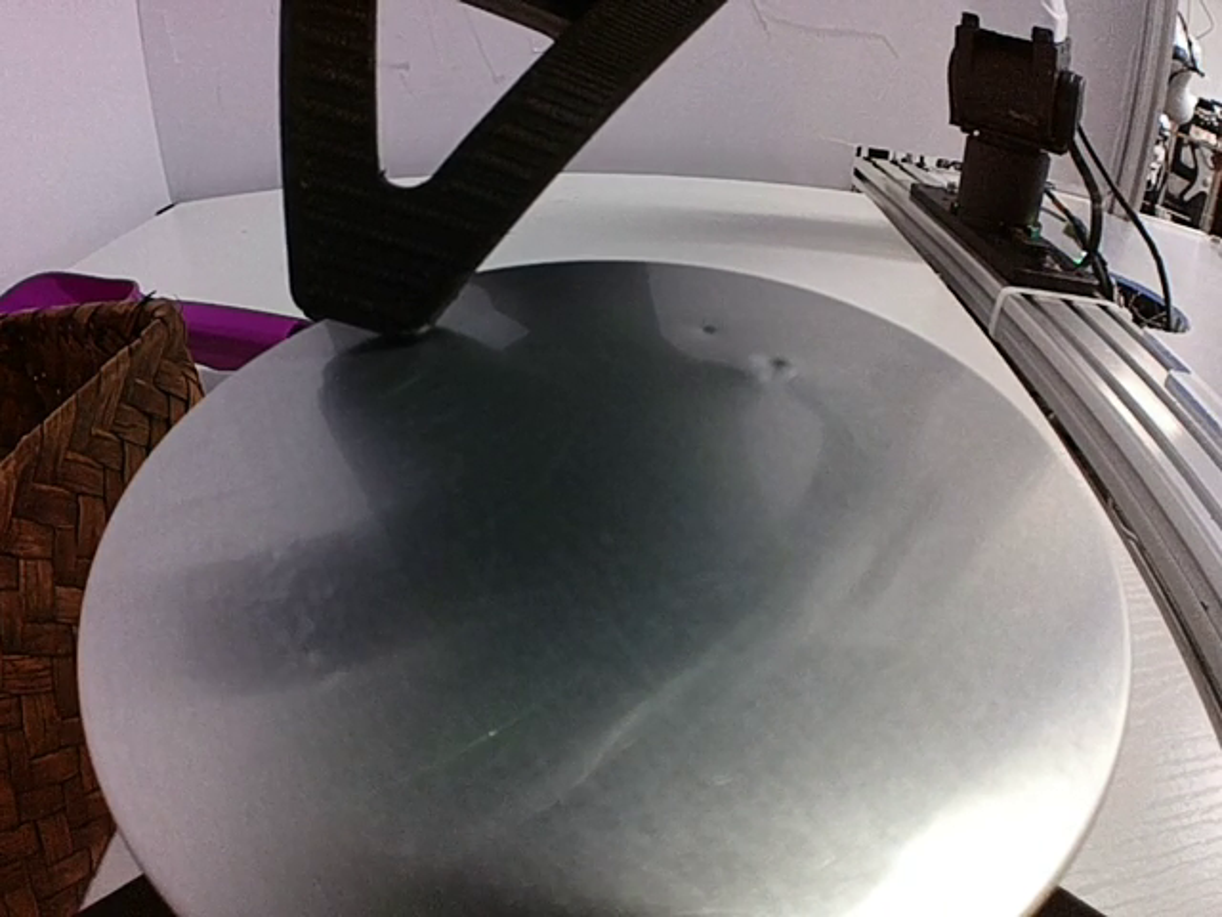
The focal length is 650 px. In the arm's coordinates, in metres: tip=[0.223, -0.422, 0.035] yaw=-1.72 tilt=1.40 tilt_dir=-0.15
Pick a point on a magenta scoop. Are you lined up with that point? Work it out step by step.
Magenta scoop: pixel (233, 335)
Spot straight below the gripper: (594, 843)
Gap right in the image ≈ -0.144 m
Gap up in the image ≈ 0.172 m
Image right, in the arm's axes = (cos(yaw), sin(yaw)) = (cos(-1.72), sin(-1.72)) = (-0.149, -0.989)
Image up, in the arm's axes = (-sin(yaw), cos(yaw)) = (0.989, -0.149)
Move = gap right × image right + gap up × image up = -0.144 × (-0.149, -0.989) + 0.172 × (0.989, -0.149) = (0.192, 0.117) m
Target = tip + move = (0.223, -0.422) + (0.192, 0.117) = (0.415, -0.305) m
Length of the move = √(0.192² + 0.117²) = 0.225 m
Lined up (within 0.02 m)? 0.225 ≥ 0.02, so no
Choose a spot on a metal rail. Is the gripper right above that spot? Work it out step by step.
Metal rail: pixel (1070, 325)
Spot straight below the gripper: (594, 843)
Gap right in the image ≈ 0.249 m
Gap up in the image ≈ 0.210 m
Image right, in the arm's axes = (cos(yaw), sin(yaw)) = (cos(-1.72), sin(-1.72)) = (-0.149, -0.989)
Image up, in the arm's axes = (-sin(yaw), cos(yaw)) = (0.989, -0.149)
Move = gap right × image right + gap up × image up = 0.249 × (-0.149, -0.989) + 0.210 × (0.989, -0.149) = (0.171, -0.278) m
Target = tip + move = (0.223, -0.422) + (0.171, -0.278) = (0.394, -0.700) m
Length of the move = √(0.171² + (-0.278)²) = 0.326 m
Lined up (within 0.02 m)? 0.326 ≥ 0.02, so no
